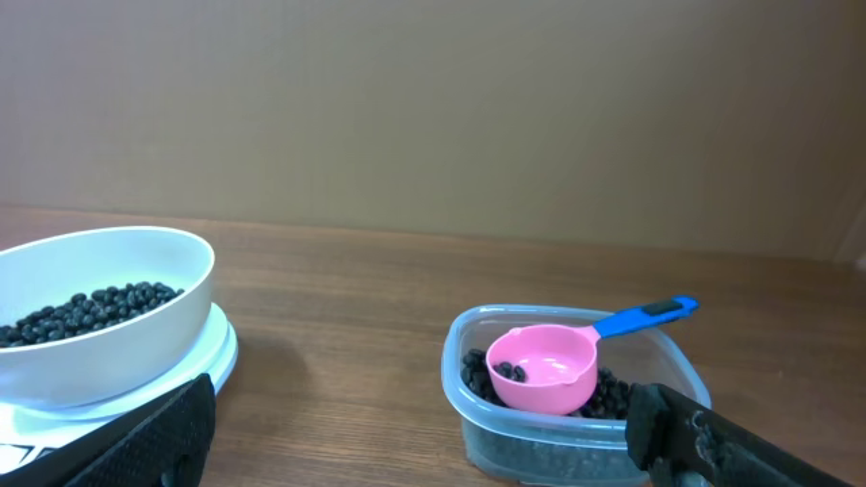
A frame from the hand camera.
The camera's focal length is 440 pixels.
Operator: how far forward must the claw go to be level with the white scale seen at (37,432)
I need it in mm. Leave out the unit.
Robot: 126
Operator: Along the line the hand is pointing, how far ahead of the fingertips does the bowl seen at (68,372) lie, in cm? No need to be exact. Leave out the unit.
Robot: 12
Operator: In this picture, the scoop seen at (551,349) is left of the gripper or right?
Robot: right
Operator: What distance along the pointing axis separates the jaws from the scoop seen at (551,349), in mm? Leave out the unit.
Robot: 189
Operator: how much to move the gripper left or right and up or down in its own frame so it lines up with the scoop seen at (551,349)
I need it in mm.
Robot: 89 right, 134 down
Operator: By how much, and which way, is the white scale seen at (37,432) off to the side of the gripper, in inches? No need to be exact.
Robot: 10 left
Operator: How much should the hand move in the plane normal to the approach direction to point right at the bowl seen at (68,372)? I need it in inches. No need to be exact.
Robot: 8 left, 4 down
